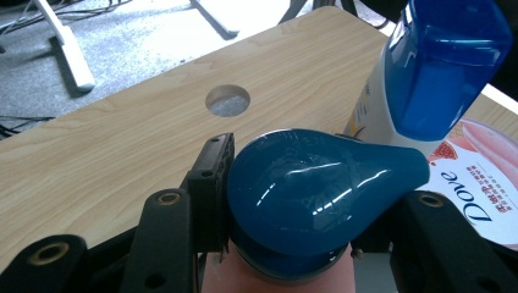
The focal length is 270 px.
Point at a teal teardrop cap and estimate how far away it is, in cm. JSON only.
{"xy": [317, 189], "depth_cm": 7.1}
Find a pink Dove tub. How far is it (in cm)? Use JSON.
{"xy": [483, 182], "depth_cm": 16.3}
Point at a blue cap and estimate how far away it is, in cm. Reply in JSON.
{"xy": [440, 67], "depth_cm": 8.9}
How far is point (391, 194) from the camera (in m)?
0.074
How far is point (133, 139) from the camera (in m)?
0.267
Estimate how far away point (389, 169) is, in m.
0.075
